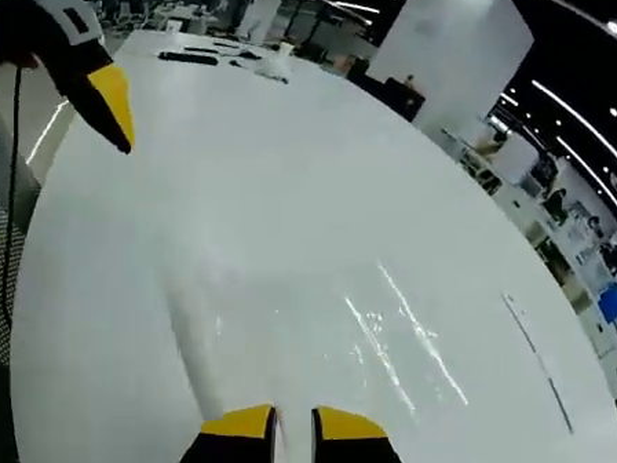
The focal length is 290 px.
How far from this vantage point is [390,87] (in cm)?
231.9

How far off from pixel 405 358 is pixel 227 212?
0.663 ft

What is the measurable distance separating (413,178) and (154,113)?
50.4 centimetres

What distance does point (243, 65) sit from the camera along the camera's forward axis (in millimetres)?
764

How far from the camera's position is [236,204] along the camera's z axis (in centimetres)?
27.0

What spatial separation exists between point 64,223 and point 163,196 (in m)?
0.094

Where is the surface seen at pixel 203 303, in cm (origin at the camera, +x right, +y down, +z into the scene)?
(-7.0, 4.7, 17.9)

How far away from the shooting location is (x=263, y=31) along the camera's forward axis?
440.9cm

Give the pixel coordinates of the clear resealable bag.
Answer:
(248, 354)

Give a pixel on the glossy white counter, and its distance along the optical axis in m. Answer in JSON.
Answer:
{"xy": [400, 189], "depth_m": 0.494}

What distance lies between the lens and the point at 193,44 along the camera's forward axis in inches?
33.10

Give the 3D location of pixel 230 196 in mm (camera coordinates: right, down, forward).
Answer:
(-76, -35, 277)

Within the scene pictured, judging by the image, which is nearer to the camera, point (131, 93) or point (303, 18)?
point (131, 93)

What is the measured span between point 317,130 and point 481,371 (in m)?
0.483

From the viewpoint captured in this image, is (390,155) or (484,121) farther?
(484,121)

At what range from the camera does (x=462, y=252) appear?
430 millimetres

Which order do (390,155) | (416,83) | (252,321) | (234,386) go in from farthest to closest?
(416,83) > (390,155) > (252,321) > (234,386)

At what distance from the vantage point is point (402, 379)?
0.656 ft

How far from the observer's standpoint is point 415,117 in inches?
92.35
